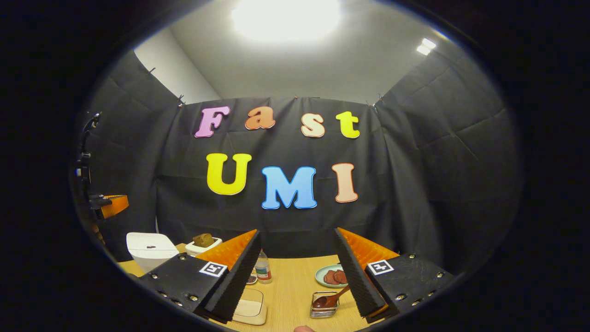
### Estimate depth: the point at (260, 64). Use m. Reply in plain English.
From where the picture was taken, the point at (260, 64) is about 1.718m away.

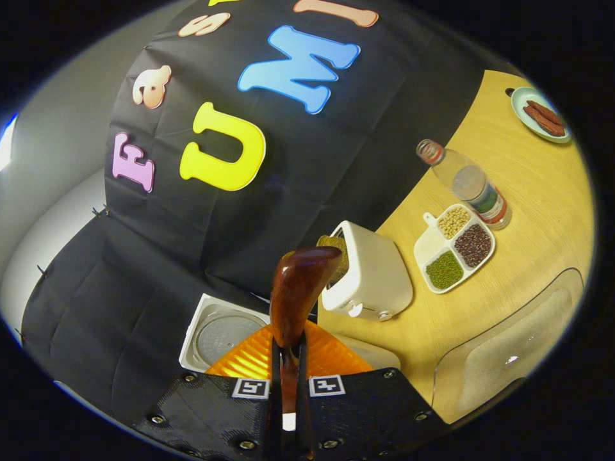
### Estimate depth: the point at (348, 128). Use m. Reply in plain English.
From where the picture was taken, the point at (348, 128) is about 0.522m away.

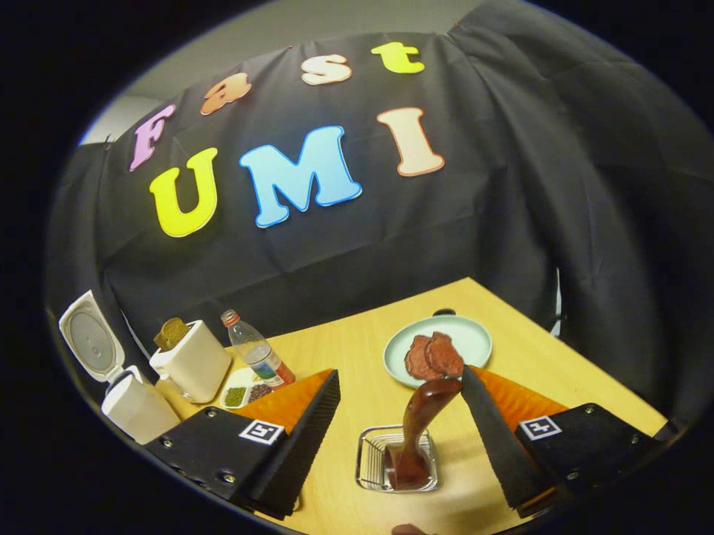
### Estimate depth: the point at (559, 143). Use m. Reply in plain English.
From where the picture was taken, the point at (559, 143) is about 0.412m away.

